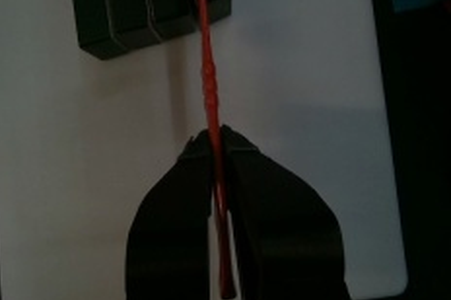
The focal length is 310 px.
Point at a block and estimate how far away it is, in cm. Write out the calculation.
Position in the image: (94, 28)
Endpoints: (75, 17), (107, 8)
Span in pixels = √((107 − 75)² + (17 − 8)²) = 33 px
Physical span ≈ 1.7 cm
Distance from the camera = focal length × physical span ÷ span in pixels = 310 × 1.7 ÷ 33 = 16.0 cm
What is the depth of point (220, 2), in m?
0.16
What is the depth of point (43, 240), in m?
0.20
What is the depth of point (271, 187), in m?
0.09
